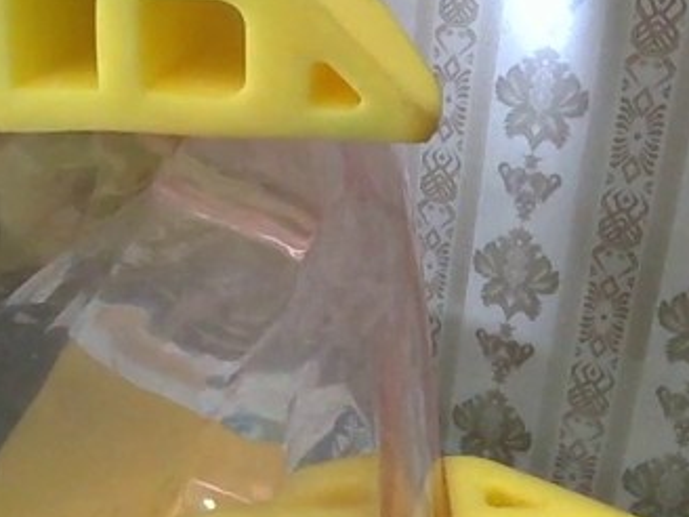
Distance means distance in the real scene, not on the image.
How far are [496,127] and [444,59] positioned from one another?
0.208 ft

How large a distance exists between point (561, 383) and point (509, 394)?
46 millimetres

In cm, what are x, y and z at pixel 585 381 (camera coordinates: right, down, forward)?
(18.0, 9.1, 61.1)

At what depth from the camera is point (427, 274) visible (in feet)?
2.158

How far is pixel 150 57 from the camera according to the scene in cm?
7.9

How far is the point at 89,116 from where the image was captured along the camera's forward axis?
8.1 cm

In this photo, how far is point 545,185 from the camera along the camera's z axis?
1.908ft

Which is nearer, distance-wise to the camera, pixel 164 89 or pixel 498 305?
pixel 164 89

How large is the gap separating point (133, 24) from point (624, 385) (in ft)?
1.889

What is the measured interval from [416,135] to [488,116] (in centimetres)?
51.6

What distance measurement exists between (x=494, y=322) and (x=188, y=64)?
0.574 meters

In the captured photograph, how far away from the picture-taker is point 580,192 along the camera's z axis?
1.868ft

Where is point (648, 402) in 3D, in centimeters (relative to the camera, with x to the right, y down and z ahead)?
(21.9, 10.4, 58.9)

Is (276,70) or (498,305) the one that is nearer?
(276,70)

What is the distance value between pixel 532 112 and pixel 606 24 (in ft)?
0.262

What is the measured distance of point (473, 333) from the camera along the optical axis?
0.650 metres

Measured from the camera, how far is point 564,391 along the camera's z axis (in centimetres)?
62.2

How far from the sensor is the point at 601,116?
54.5 cm

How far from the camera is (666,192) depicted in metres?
0.536

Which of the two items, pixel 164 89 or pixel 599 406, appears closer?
pixel 164 89

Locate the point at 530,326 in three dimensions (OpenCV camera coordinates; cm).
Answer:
(14.1, 5.1, 62.2)
